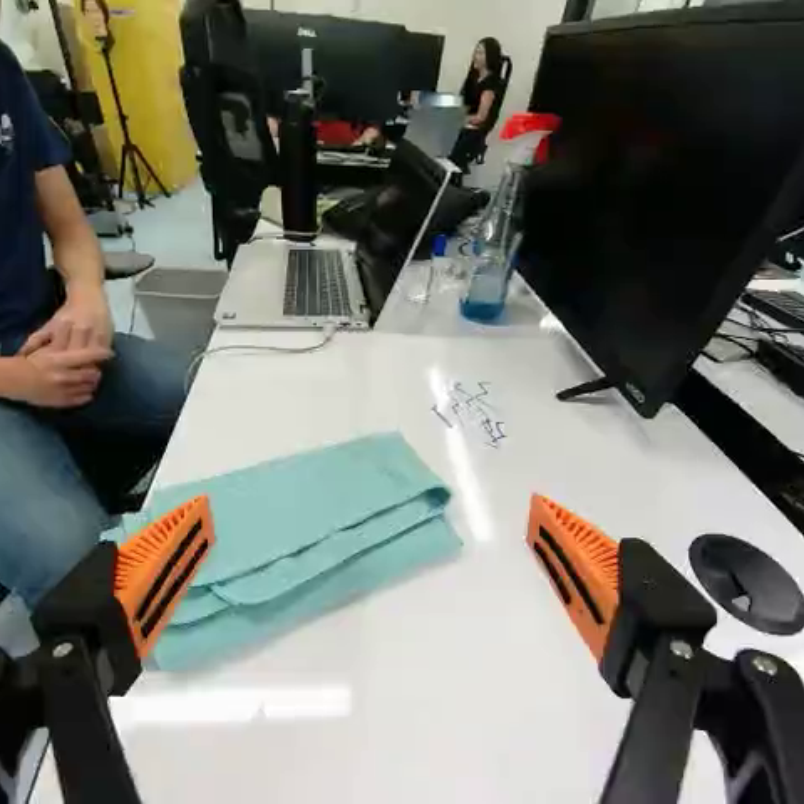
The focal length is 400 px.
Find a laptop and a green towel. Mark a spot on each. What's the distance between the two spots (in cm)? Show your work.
Laptop: pixel (287, 285), depth ≈ 65.3 cm
Green towel: pixel (317, 528), depth ≈ 30.4 cm
Difference across the image ≈ 31.3 cm
Depth difference = 65.3 - 30.4 = 34.9 cm
Total distance = √(difference across the image² + depth difference²) = √(31.3² + 34.9²) = 46.9 cm
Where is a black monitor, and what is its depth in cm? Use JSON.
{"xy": [704, 116], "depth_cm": 33.8}
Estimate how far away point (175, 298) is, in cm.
150.8
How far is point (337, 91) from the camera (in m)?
1.336
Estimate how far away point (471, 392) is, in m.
0.495
